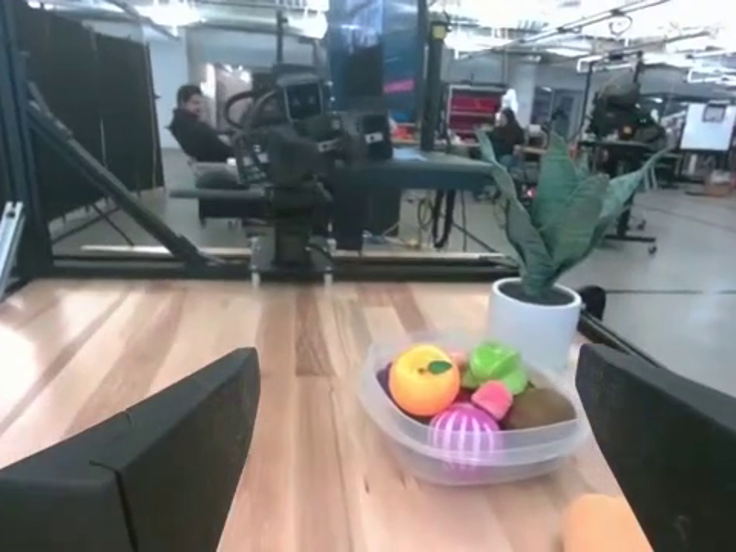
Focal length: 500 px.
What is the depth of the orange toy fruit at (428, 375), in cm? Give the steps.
Physical size ≈ 5.1 cm
Opposite edges: (398, 406), (448, 356)
Apparent size = √((448 - 398)² + (406 - 356)²) = 71 px
Depth = focal length × physical size / apparent size = 500 × 5.1 / 71 = 35.9 cm
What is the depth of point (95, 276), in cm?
70.3
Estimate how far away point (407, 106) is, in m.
1.064
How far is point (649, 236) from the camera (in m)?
4.895
